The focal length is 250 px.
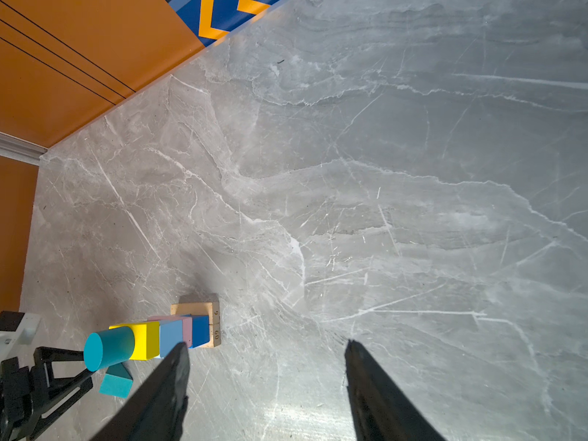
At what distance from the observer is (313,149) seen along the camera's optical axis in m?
0.303

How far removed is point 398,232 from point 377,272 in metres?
0.042

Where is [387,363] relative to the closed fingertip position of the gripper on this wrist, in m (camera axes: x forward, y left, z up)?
(0.149, -0.097, -0.075)

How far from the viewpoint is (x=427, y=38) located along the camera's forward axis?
10.76 inches

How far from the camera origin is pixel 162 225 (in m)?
0.384

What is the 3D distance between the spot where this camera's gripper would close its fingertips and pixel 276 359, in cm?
21.1

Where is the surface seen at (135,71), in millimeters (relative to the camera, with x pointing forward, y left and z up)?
(462, 324, 284)

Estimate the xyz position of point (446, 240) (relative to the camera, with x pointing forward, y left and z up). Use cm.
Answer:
(24.1, -13.6, -1.6)

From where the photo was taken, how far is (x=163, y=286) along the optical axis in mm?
364

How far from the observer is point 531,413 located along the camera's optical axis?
0.207m

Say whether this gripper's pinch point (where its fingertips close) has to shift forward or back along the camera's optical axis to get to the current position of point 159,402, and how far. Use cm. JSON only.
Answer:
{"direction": "back", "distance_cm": 2.8}

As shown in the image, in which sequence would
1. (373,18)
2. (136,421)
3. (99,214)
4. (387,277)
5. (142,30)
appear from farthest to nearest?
(99,214)
(142,30)
(373,18)
(387,277)
(136,421)

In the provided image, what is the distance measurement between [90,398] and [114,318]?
0.432 feet

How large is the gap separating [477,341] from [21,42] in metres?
0.741

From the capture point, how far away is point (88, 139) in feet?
1.706

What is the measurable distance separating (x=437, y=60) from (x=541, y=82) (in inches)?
3.32

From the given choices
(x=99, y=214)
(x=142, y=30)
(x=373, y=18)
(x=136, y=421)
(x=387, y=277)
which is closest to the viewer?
(x=136, y=421)

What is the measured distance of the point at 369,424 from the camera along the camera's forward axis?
0.082 m

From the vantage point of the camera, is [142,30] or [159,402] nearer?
[159,402]

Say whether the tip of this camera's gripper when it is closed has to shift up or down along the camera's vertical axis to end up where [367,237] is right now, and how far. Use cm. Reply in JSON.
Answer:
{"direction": "up", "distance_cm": 3.2}

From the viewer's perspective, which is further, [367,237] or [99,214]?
[99,214]

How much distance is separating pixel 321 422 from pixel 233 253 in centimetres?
19.5

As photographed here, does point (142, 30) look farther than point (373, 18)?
Yes

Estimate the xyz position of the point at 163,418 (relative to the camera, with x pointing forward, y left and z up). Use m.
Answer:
(0.071, 0.039, -0.055)

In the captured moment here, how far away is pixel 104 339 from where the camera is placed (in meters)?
0.206

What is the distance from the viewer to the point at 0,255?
1.743 ft

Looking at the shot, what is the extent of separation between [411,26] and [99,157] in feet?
1.949
